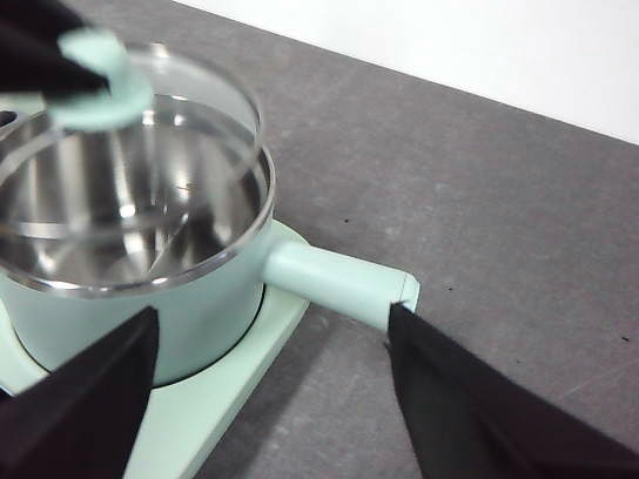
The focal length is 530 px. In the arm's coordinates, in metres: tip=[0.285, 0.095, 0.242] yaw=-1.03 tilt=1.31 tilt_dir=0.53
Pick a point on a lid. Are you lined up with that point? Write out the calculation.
Lid: at (100, 144)
Going straight down, the gripper lands: below the picture
Error right in the picture ≈ -0.096 m
Error up in the picture ≈ 0.177 m
Picture right, in the arm's axes = (cos(yaw), sin(yaw)) = (cos(-1.03), sin(-1.03)) = (0.515, -0.857)
Picture up, in the arm's axes = (-sin(yaw), cos(yaw)) = (0.857, 0.515)
Move = error right × picture right + error up × picture up = -0.096 × (0.515, -0.857) + 0.177 × (0.857, 0.515) = (0.102, 0.173) m
Target = tip + move = (0.285, 0.095) + (0.102, 0.173) = (0.387, 0.268) m
Distance to move = √(0.102² + 0.173²) = 0.201 m
Lined up (within 0.02 m)? 0.201 ≥ 0.02, so no
